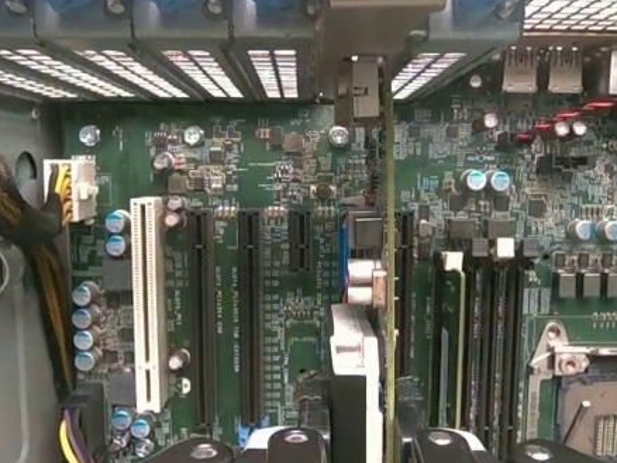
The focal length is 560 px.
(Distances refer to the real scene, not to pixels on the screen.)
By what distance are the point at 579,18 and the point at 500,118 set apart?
0.056m

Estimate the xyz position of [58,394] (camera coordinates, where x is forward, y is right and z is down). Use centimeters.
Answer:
(23.4, -10.5, 6.8)

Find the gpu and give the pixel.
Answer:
(359, 368)

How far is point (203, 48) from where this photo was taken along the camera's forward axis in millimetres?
128

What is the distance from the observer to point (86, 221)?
0.228 m

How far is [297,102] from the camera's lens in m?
0.222

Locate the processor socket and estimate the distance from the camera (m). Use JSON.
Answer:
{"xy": [614, 397], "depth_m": 0.237}

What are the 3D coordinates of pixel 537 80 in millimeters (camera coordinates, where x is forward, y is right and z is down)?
(215, 90, -60)

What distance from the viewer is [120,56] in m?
0.138

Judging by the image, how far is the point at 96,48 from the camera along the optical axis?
0.129 m

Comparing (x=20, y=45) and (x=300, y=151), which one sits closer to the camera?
(x=20, y=45)

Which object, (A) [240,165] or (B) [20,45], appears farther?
(A) [240,165]

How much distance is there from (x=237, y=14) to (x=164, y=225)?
129mm

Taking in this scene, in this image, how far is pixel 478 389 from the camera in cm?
23.6

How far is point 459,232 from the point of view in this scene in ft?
0.743

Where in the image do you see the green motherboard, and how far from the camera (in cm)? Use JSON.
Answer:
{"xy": [271, 165], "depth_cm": 22.8}

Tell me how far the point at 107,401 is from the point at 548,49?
0.751ft

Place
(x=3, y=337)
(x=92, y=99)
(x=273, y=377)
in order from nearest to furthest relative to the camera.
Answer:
1. (x=3, y=337)
2. (x=92, y=99)
3. (x=273, y=377)

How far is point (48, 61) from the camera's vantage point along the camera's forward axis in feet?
0.468

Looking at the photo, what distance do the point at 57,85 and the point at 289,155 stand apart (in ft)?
0.292
